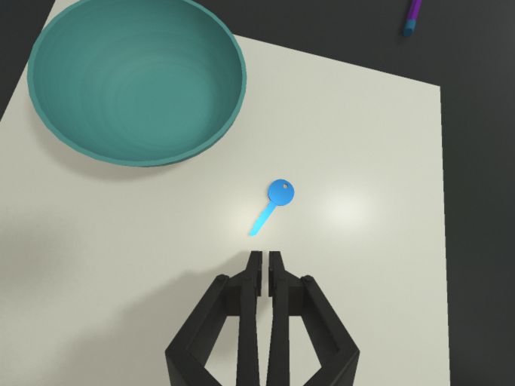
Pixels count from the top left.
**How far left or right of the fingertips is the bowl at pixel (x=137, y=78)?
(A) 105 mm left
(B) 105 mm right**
A

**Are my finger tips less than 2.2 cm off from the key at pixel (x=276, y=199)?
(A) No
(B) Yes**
A

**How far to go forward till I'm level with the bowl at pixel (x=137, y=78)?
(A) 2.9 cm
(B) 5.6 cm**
B

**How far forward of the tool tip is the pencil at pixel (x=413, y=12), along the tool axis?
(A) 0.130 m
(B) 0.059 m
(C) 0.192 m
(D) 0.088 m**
A

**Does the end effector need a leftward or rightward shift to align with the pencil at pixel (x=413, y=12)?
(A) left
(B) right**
B

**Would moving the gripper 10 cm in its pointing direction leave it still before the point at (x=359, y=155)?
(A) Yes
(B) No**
B

